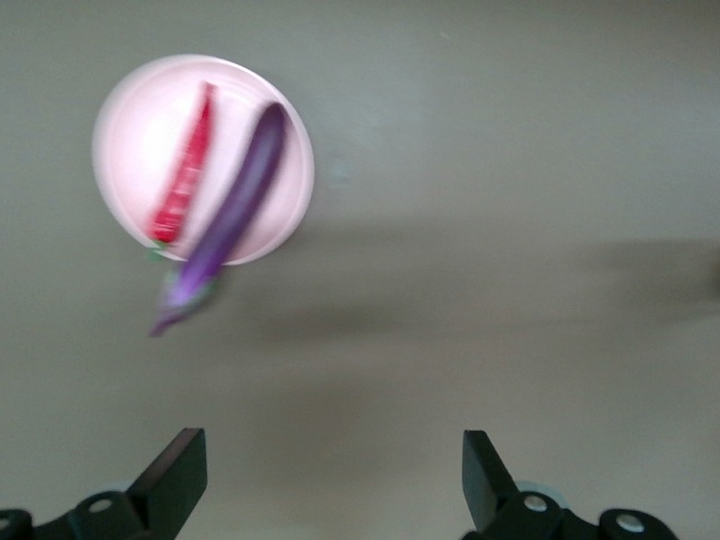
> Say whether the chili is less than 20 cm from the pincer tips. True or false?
False.
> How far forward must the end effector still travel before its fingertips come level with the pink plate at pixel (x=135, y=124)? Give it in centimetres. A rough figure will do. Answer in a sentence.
The gripper's remaining advance to be level with the pink plate is 27 cm.
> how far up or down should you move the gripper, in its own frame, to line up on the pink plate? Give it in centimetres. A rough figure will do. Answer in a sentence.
According to the wrist camera, the pink plate sits relative to the claw's center line at 18 cm up.
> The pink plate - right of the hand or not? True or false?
False.
